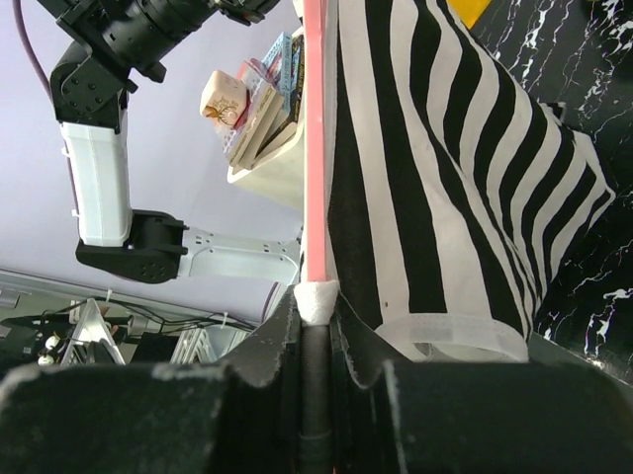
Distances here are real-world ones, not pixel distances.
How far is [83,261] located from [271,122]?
322 millimetres

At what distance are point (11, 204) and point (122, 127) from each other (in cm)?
46.7

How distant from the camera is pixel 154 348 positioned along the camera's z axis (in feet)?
3.296

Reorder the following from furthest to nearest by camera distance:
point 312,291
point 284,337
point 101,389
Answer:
point 312,291 > point 284,337 > point 101,389

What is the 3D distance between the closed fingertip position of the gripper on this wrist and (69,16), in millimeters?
348

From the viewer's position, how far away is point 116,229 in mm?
488

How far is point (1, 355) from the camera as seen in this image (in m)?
0.649

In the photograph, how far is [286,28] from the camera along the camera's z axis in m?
0.825

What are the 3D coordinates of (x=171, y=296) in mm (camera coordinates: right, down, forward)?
(-342, 128, 888)

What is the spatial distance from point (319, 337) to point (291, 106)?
0.544m

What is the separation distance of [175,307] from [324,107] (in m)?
0.850

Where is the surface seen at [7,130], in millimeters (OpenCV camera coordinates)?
(-545, -193, 667)

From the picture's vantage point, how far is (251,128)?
1.851ft

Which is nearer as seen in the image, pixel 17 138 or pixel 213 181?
pixel 17 138

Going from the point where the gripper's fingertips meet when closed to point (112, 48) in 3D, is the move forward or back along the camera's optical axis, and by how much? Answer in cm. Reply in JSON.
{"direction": "forward", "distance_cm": 20.1}

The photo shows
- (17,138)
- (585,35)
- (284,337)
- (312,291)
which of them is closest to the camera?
(284,337)

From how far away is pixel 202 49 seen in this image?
0.764m

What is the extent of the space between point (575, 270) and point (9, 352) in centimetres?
87.2

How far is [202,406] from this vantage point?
0.113 ft

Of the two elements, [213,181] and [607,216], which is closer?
[607,216]

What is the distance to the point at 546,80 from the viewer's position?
0.544m

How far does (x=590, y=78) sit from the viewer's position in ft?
1.616

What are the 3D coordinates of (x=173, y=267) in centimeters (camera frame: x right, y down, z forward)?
(-20.5, 3.6, 53.9)

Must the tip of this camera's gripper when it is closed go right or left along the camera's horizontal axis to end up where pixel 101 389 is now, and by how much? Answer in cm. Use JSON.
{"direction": "left", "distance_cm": 1.7}

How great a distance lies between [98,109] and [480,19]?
0.656 meters

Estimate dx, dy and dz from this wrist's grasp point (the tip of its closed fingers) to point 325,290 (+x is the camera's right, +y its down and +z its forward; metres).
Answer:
(0.003, -0.005, -0.035)

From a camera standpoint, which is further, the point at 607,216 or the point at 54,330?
the point at 54,330
